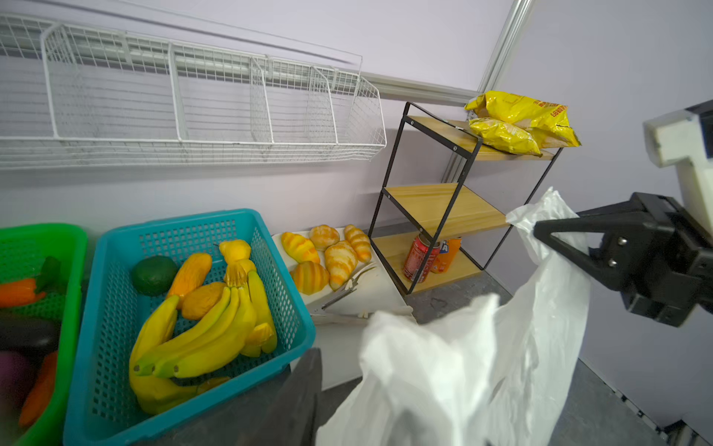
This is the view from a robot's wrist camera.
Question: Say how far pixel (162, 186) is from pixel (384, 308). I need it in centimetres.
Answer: 51.2 cm

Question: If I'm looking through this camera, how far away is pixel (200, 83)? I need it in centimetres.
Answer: 42.5 cm

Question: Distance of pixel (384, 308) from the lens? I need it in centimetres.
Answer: 56.1 cm

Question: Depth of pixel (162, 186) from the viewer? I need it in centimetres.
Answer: 49.4 cm

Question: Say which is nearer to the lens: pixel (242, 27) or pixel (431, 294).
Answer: pixel (242, 27)

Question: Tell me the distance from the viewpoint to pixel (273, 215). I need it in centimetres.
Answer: 64.9 cm

